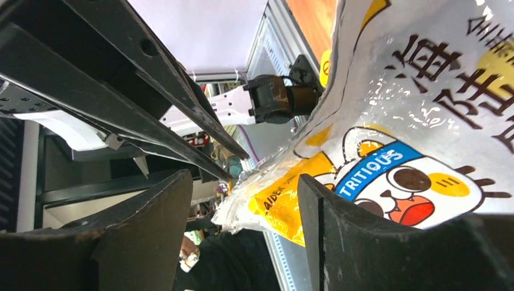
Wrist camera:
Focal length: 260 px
Along the gripper's pointing direction, the bag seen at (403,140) lies ahead of the fingertips by 0.018 metres.
From the hand's current position, the bag is to the right.
